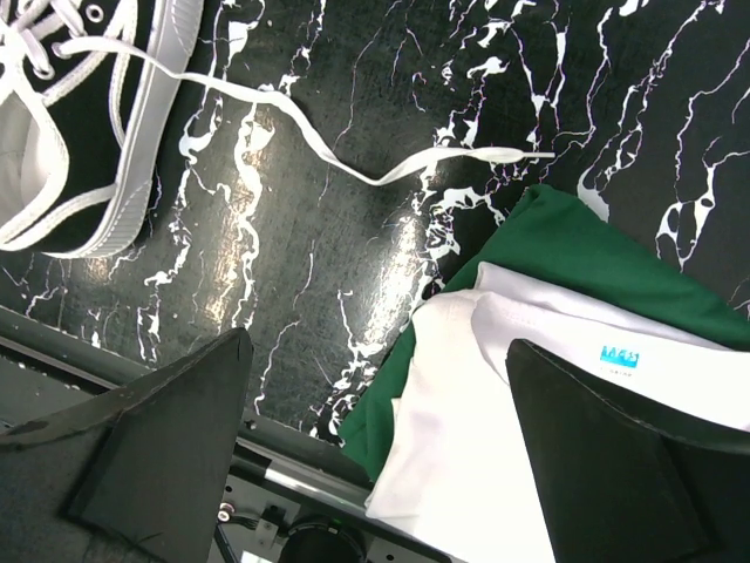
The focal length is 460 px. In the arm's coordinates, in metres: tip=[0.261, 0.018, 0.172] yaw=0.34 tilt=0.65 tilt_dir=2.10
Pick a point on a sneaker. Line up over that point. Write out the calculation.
Sneaker: pixel (91, 75)
Spot straight below the gripper: (412, 259)
Offset right in the image ≈ -0.171 m
Offset up in the image ≈ 0.110 m
Image right, in the arm's axes = (cos(yaw), sin(yaw)) = (cos(0.34), sin(0.34)) = (0.943, 0.333)
Image up, in the arm's axes = (-sin(yaw), cos(yaw)) = (-0.333, 0.943)
Move = offset right · image right + offset up · image up = -0.171 · (0.943, 0.333) + 0.110 · (-0.333, 0.943) = (-0.198, 0.047) m
Goal = tip + move = (0.261, 0.018) + (-0.198, 0.047) = (0.063, 0.065) m
Distance to move = √((-0.198)² + 0.047²) = 0.204 m
Lined up already (within 0.02 m)? 0.204 ≥ 0.02, so no
